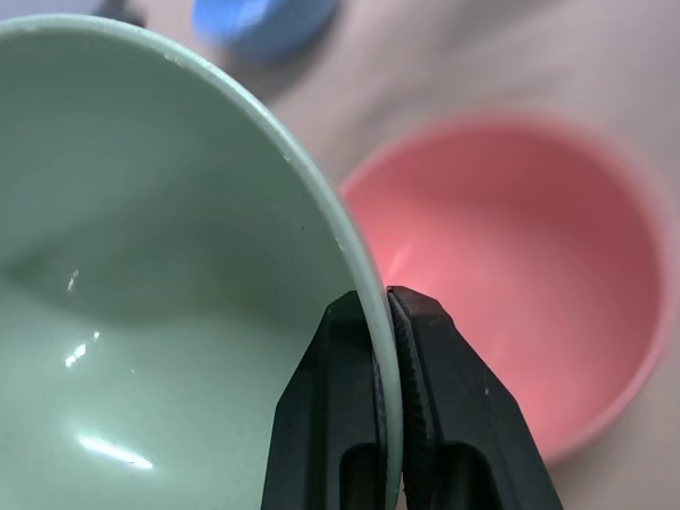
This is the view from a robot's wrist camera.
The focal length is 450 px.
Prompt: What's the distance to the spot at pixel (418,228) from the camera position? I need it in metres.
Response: 0.234 metres.

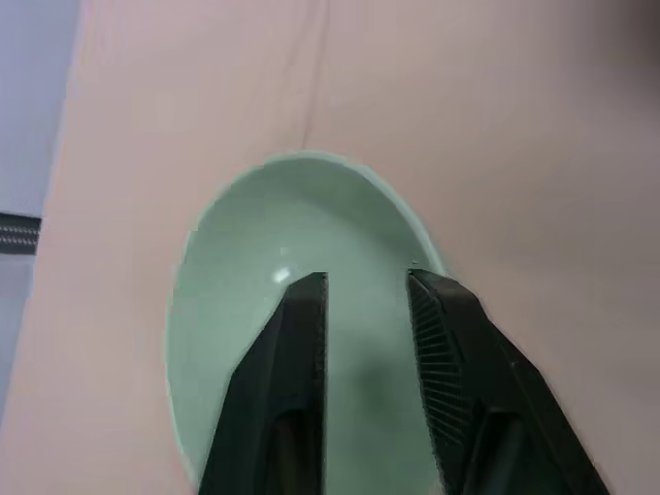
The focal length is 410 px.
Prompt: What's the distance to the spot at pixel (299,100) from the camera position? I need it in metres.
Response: 0.236 metres.

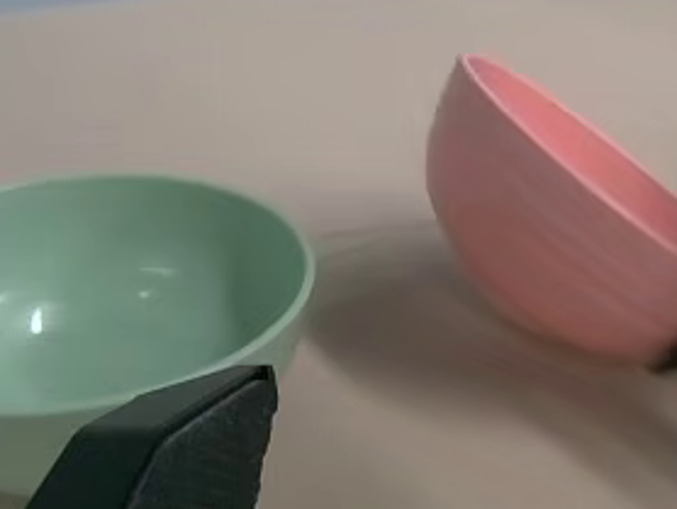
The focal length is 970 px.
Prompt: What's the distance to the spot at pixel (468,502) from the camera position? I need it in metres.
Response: 0.284 metres.

